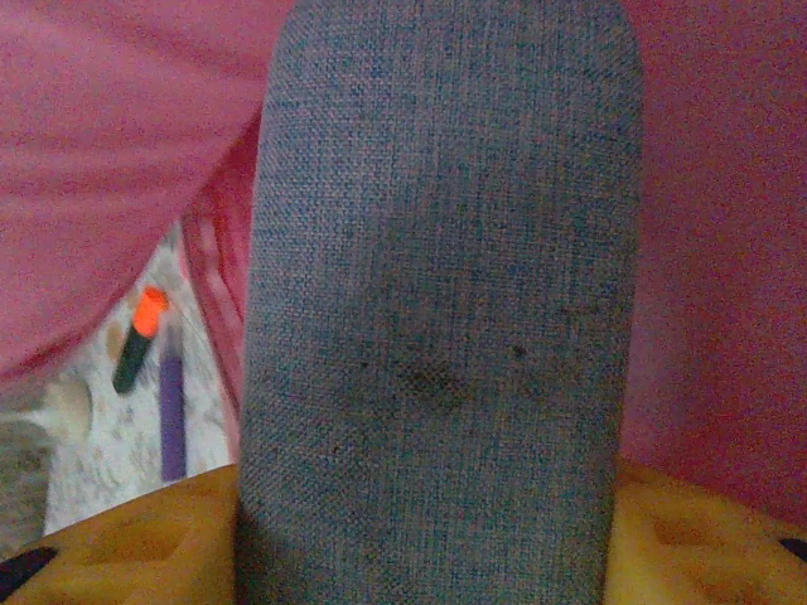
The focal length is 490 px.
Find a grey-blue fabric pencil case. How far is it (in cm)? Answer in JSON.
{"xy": [440, 314], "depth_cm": 6.4}
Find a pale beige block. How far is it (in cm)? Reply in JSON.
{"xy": [66, 406], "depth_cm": 47.8}
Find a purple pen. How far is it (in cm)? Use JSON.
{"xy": [172, 403], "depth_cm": 36.9}
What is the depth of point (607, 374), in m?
0.07
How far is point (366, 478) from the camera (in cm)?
6.5
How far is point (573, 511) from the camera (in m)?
0.06
